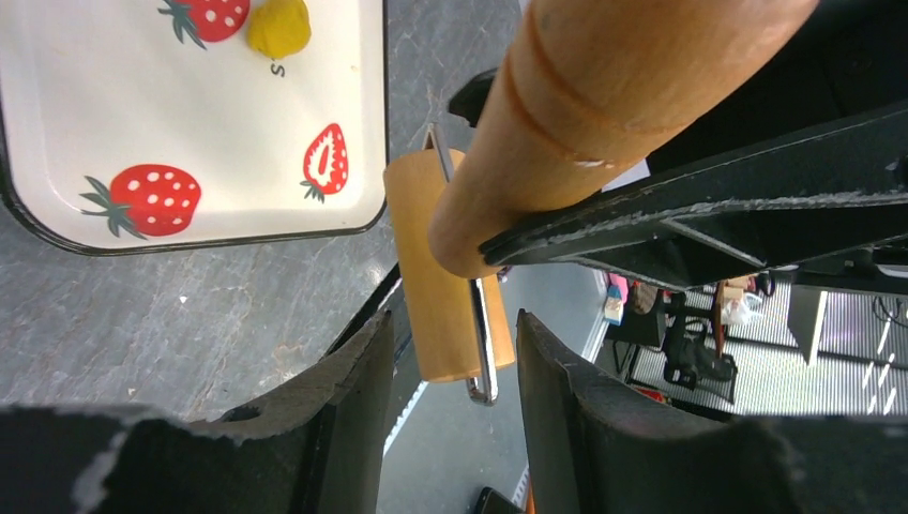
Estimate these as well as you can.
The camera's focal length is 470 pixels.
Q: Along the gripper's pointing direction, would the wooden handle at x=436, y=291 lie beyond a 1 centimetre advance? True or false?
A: true
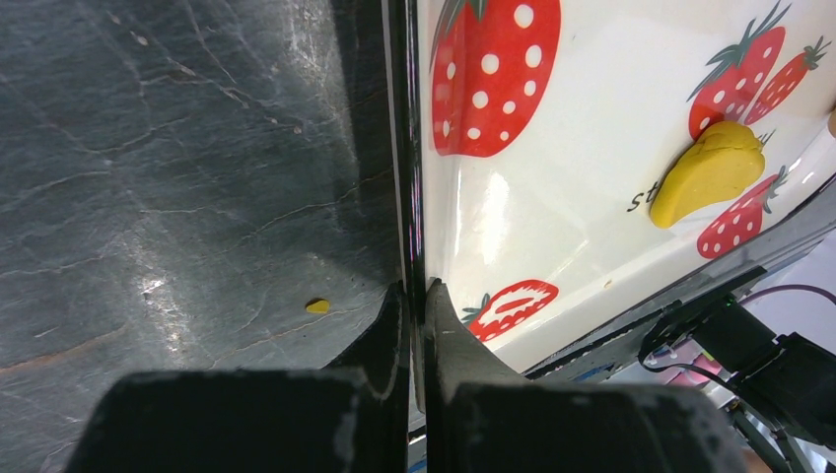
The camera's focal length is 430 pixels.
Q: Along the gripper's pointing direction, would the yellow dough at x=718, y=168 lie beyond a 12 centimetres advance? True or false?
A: false
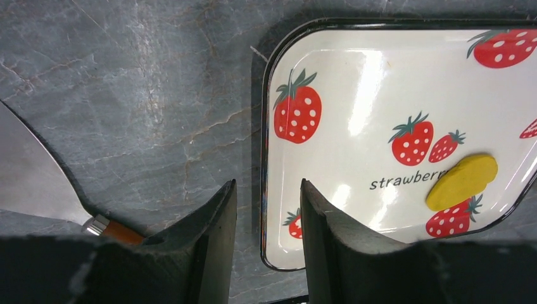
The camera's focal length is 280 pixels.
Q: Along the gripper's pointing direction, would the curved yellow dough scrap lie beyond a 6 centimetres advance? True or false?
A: true
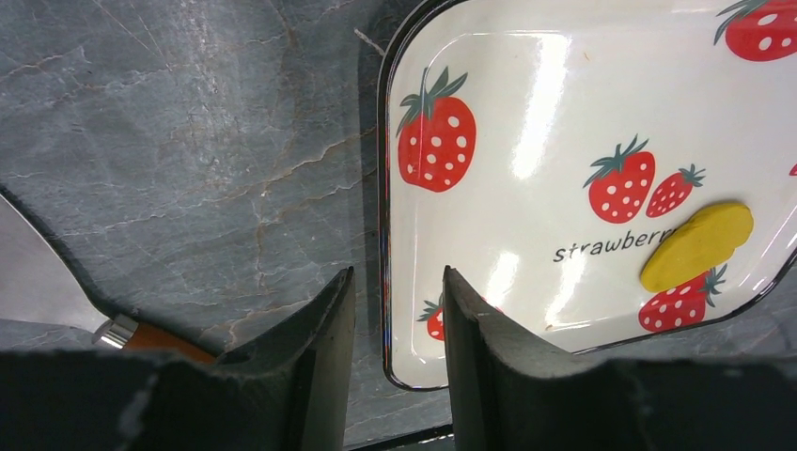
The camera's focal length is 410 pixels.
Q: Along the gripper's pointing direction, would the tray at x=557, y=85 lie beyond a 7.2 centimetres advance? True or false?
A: true
